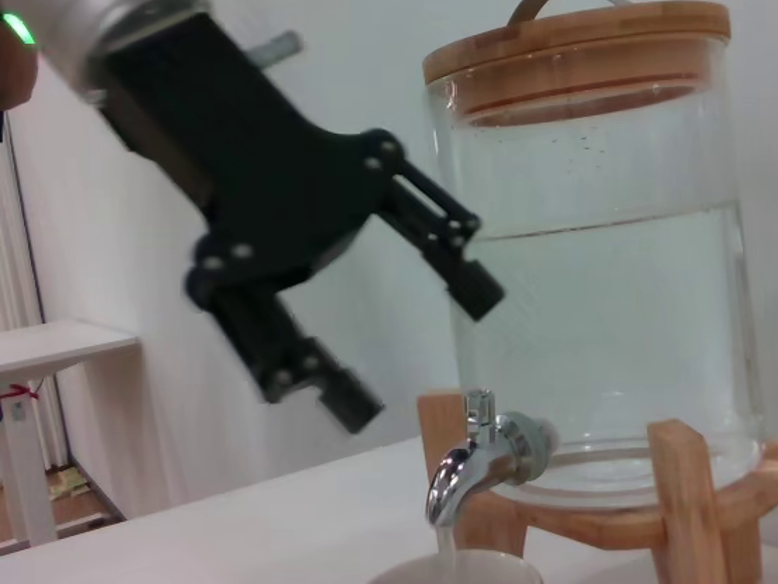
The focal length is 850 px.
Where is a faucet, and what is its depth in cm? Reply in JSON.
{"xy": [472, 460], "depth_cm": 38.6}
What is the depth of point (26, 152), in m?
2.83
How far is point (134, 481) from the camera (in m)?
2.23
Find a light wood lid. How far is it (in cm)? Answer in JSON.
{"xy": [580, 49], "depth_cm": 37.2}
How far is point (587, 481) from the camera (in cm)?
39.8
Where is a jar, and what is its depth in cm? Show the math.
Position in the image: (605, 273)
Opposite edges: (474, 253), (742, 231)
Apparent size = √((742 − 474)² + (253 − 231)²) = 269 px
Real size ≈ 12.8 cm
Distance = focal length × real size ÷ apparent size = 850 × 12.8 ÷ 269 = 40.4 cm
